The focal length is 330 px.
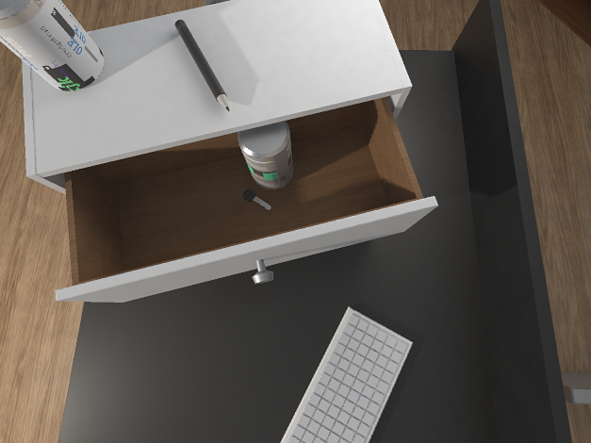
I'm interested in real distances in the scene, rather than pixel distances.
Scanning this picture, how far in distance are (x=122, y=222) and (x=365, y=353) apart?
46.6 centimetres

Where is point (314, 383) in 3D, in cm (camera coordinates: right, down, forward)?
(3.3, 28.6, 57.5)

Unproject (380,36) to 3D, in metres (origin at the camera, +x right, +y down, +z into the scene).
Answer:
(0.107, -0.233, 0.409)

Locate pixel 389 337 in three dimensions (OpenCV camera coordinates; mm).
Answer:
(171, 211, 587)

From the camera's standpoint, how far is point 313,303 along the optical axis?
0.62 m

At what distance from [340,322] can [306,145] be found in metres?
0.33

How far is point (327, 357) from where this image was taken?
585 mm

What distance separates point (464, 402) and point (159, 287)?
55.0 centimetres

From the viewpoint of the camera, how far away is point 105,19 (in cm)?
170.6

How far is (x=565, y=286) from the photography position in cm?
129.5

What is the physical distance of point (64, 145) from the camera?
0.38 m

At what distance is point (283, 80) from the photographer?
397 mm

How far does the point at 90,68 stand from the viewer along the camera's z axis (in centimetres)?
38.6

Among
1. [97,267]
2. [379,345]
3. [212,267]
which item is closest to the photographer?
[212,267]

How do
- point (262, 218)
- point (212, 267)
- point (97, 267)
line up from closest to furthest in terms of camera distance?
1. point (212, 267)
2. point (97, 267)
3. point (262, 218)

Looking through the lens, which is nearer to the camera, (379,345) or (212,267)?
(212,267)

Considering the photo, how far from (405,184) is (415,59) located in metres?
0.49

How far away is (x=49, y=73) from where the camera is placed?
36.6 centimetres

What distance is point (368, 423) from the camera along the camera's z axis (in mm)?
553

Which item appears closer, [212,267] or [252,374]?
[212,267]

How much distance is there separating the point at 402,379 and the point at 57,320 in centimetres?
138.0

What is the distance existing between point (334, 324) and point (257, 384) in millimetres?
175
